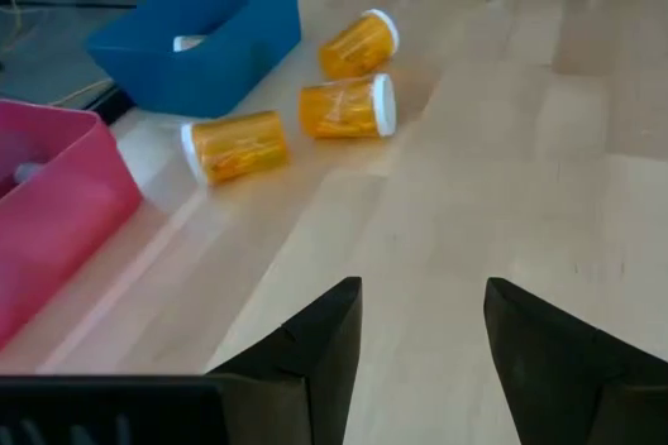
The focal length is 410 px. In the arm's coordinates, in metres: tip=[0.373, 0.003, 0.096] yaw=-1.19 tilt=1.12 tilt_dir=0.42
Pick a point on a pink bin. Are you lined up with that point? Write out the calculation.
Pink bin: at (48, 219)
Going straight down, the gripper lands at: (426, 437)
Gap right in the picture ≈ -0.222 m
Gap up in the picture ≈ 0.115 m
Picture right, in the arm's axes = (cos(yaw), sin(yaw)) = (cos(-1.19), sin(-1.19)) = (0.372, -0.928)
Picture up, in the arm's axes = (-sin(yaw), cos(yaw)) = (0.928, 0.372)
Move = gap right × picture right + gap up × picture up = -0.222 × (0.372, -0.928) + 0.115 × (0.928, 0.372) = (0.024, 0.249) m
Goal = tip + move = (0.373, 0.003) + (0.024, 0.249) = (0.397, 0.252) m
Distance to move = √(0.024² + 0.249²) = 0.250 m
Lined up (within 0.02 m)? 0.250 ≥ 0.02, so no
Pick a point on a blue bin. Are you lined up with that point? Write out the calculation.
Blue bin: at (192, 82)
Going straight down, the gripper lands at: (426, 437)
Gap right in the picture ≈ -0.182 m
Gap up in the picture ≈ 0.272 m
Picture right, in the arm's axes = (cos(yaw), sin(yaw)) = (cos(-1.19), sin(-1.19)) = (0.372, -0.928)
Picture up, in the arm's axes = (-sin(yaw), cos(yaw)) = (0.928, 0.372)
Move = gap right × picture right + gap up × picture up = -0.182 × (0.372, -0.928) + 0.272 × (0.928, 0.372) = (0.185, 0.270) m
Goal = tip + move = (0.373, 0.003) + (0.185, 0.270) = (0.558, 0.273) m
Distance to move = √(0.185² + 0.270²) = 0.327 m
Lined up (within 0.02 m)? 0.327 ≥ 0.02, so no
